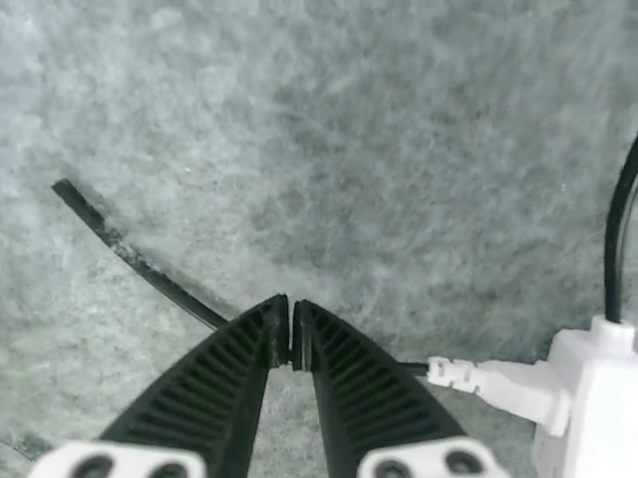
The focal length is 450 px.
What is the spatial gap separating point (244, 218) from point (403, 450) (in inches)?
3.28

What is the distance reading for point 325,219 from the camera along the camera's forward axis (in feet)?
0.45

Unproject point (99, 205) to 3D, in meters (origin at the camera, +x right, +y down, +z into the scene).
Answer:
(-0.066, -0.009, 0.138)

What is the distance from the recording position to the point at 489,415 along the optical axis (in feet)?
0.52

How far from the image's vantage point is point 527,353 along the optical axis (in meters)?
0.15

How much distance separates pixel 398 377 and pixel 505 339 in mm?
68

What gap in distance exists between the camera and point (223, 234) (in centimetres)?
14.0

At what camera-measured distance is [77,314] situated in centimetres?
15.0

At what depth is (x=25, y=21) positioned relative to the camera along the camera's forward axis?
0.403 feet

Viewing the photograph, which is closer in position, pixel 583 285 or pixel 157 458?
pixel 157 458

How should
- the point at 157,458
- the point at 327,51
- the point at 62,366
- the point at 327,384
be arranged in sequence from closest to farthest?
the point at 157,458
the point at 327,384
the point at 327,51
the point at 62,366

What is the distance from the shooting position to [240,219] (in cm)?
13.9

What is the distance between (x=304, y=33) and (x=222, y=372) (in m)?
0.09

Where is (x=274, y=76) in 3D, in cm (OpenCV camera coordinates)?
(-1.1, -4.4, 12.6)

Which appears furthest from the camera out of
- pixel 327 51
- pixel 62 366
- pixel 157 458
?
pixel 62 366

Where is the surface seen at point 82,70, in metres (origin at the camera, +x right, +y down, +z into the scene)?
(-0.064, -0.046, 0.126)

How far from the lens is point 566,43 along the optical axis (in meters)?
0.12

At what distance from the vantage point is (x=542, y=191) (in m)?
0.13

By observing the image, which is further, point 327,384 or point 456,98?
point 456,98

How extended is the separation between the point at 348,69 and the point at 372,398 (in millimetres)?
85

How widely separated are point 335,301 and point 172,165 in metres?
0.07

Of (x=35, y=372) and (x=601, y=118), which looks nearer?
(x=601, y=118)

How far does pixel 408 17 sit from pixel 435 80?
0.058 ft
